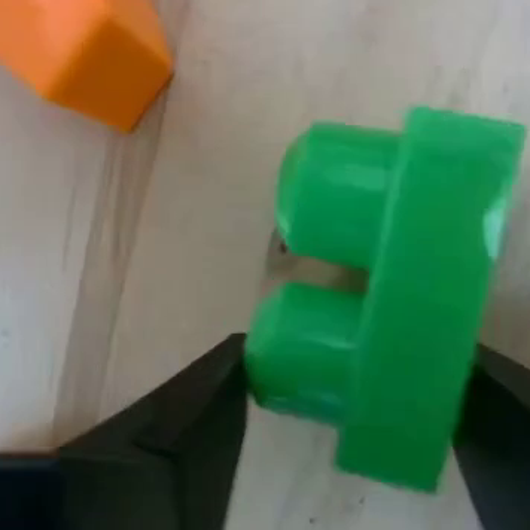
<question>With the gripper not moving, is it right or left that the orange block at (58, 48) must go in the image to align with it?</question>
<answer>Right.</answer>
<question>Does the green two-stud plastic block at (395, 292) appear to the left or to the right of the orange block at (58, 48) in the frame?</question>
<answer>Right.</answer>
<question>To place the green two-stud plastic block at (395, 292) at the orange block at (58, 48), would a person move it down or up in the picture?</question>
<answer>Up.</answer>
